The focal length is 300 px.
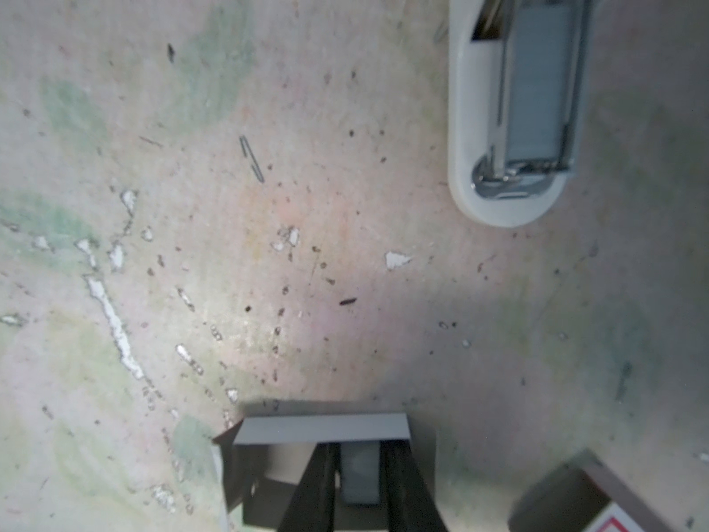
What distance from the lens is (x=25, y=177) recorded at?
0.283ft

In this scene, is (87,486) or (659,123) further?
(87,486)

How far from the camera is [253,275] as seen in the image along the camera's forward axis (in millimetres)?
88

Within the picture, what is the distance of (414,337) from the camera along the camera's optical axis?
0.09 metres

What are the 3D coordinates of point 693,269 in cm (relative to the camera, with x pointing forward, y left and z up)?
(8.2, -9.4, -0.1)

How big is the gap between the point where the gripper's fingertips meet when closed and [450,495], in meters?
0.04

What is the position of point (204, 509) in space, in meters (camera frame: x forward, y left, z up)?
(0.101, 0.052, -0.079)

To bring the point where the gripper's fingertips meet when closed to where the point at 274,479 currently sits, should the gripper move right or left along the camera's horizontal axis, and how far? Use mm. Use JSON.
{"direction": "left", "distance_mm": 26}

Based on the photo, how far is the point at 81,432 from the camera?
99 millimetres

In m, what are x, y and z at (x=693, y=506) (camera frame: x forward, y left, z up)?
(0.094, -0.111, -0.074)

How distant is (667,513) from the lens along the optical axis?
0.309ft

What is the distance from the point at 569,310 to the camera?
8.6 centimetres

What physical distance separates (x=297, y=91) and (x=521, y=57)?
0.05 meters

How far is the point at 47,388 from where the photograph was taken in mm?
96

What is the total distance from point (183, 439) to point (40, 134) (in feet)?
0.31

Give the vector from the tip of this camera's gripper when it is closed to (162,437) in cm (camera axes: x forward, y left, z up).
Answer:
(0.5, 6.3, 0.1)

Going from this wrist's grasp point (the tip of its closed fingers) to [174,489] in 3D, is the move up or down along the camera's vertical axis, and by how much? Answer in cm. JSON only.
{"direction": "down", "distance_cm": 1.8}

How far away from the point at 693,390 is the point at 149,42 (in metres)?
0.18

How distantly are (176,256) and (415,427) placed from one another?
0.287ft

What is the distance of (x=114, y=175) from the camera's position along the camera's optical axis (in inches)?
3.35

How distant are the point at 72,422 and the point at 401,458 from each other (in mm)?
108

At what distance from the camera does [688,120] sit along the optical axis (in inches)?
3.03

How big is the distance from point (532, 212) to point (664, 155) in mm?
40

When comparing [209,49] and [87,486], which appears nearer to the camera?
[209,49]
